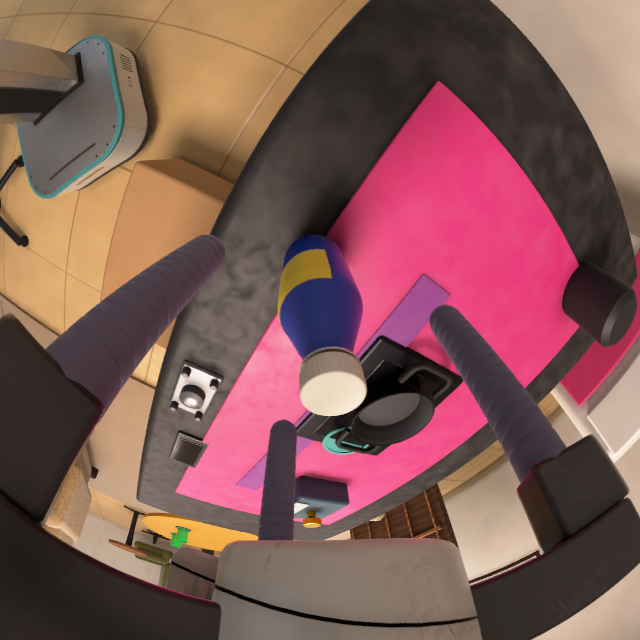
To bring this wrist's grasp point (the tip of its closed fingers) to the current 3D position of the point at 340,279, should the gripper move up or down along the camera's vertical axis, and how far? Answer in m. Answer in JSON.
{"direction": "up", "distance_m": 0.036}

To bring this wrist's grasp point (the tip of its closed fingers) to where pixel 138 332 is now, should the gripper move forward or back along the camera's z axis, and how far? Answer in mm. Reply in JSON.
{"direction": "back", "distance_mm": 91}

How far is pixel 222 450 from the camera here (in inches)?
17.21

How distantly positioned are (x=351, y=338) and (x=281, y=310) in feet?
0.175

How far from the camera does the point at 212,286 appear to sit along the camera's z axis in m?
0.285

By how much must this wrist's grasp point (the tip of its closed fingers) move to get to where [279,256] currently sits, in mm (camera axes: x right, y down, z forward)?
(-38, -74, 133)

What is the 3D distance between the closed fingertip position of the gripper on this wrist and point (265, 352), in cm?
19.9

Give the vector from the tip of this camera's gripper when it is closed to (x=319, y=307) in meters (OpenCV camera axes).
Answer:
(0.003, -0.017, 0.018)

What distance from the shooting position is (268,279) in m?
0.286

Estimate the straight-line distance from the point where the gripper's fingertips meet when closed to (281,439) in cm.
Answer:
6.2

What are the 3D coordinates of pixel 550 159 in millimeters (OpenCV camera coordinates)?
(283, -197, 219)

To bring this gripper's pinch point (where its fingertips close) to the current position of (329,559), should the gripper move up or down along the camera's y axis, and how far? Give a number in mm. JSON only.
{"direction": "down", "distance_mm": 23}

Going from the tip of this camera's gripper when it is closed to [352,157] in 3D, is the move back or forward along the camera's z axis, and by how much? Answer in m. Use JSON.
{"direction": "forward", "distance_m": 0.086}

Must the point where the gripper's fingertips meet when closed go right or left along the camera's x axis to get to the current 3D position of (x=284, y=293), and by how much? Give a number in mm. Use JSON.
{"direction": "left", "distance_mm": 20}

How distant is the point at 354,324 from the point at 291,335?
38mm

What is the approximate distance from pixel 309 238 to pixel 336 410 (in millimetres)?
167

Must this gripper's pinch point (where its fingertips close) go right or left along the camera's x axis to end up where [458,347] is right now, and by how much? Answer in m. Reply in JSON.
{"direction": "right", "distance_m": 0.058}

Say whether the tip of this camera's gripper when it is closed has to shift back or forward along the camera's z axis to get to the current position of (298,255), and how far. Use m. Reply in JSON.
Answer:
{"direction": "forward", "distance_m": 0.075}

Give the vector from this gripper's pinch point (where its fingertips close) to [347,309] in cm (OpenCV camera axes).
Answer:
(1.9, -1.6, 2.3)

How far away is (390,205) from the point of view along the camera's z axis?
247 mm
